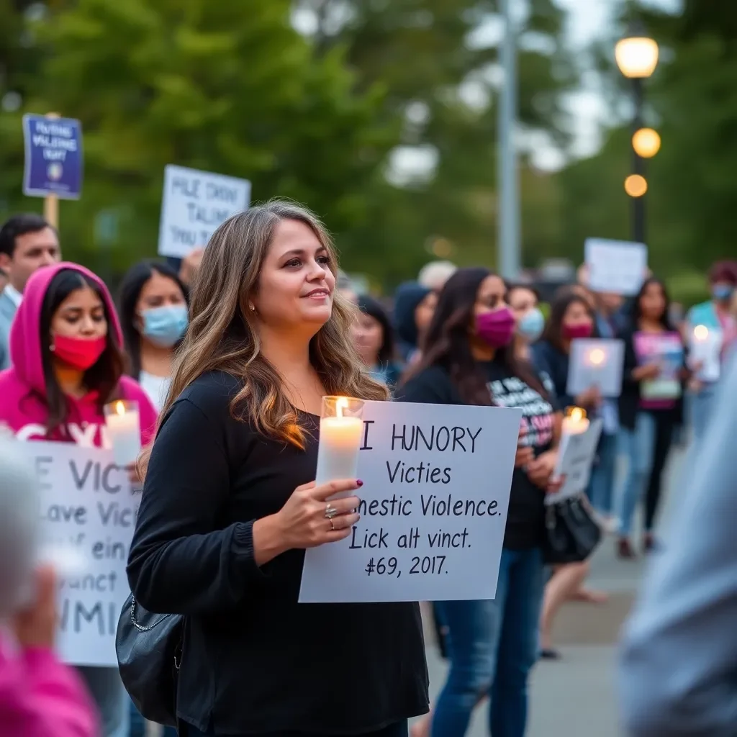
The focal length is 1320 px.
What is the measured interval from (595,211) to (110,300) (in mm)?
50445

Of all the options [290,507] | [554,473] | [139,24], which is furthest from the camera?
[139,24]

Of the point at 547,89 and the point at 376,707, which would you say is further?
the point at 547,89

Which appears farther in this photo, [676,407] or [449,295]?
[676,407]

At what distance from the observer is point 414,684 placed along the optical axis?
9.59 ft

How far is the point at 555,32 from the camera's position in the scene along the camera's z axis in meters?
39.2

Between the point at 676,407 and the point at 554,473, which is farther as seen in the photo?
the point at 676,407

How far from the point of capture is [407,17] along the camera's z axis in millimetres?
36781

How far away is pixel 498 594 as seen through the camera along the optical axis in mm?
4777

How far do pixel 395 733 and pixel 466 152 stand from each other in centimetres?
3540

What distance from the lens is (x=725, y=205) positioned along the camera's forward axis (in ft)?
99.1

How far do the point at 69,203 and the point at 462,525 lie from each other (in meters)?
24.5

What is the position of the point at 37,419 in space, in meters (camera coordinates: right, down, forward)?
(-1.10, 0.17, 4.38)

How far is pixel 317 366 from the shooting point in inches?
127

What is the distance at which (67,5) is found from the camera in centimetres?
3173

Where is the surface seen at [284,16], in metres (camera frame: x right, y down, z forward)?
(-1.60, -6.72, 25.17)

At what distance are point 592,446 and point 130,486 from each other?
1964 millimetres

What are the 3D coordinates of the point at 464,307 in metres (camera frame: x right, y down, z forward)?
(0.37, -0.23, 5.04)

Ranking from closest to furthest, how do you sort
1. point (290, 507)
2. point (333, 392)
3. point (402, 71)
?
point (290, 507), point (333, 392), point (402, 71)

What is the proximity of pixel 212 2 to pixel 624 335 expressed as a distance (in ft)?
53.6

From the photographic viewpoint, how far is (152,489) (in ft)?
9.27

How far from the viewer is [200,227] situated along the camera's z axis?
24.5 ft

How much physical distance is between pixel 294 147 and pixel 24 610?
24.0m
